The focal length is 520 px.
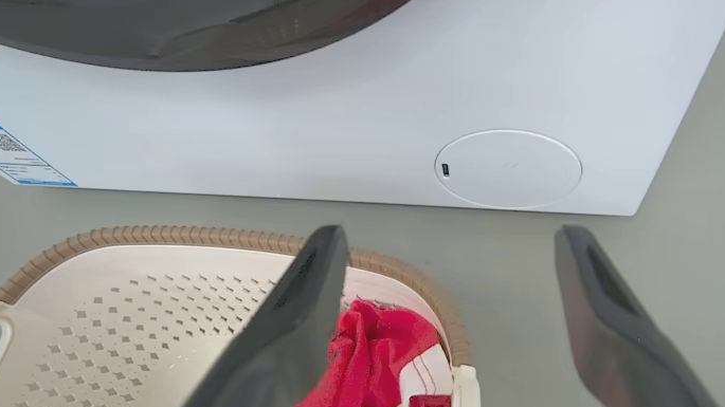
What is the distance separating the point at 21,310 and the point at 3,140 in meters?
0.21

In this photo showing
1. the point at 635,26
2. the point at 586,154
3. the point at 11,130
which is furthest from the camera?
the point at 11,130

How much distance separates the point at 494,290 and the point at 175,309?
0.25 metres

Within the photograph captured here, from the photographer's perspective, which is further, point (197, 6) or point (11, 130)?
point (11, 130)

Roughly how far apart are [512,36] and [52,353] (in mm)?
358

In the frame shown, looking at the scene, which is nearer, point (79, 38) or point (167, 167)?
point (79, 38)

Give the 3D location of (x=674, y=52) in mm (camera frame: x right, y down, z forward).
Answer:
(160, -77, 241)

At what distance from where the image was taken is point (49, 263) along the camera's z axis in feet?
1.17

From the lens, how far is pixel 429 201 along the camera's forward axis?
0.46 m

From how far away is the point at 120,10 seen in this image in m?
0.26

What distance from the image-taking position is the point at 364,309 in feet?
1.09

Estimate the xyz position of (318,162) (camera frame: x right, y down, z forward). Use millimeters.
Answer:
(-34, -33, 425)

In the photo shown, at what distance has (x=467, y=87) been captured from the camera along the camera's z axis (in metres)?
0.30

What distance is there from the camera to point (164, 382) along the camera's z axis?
0.44 metres

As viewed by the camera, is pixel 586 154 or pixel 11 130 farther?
pixel 11 130

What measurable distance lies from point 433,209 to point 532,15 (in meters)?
0.25

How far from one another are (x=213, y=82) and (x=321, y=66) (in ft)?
0.27

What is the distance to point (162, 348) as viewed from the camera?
0.44m

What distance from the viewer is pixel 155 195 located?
0.55 metres

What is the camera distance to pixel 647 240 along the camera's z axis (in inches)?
16.19

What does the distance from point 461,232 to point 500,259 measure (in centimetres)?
4.1

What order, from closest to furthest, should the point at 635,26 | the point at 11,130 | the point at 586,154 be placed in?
the point at 635,26
the point at 586,154
the point at 11,130

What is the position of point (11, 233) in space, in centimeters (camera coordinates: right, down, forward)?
(-34.5, 2.8, 56.6)
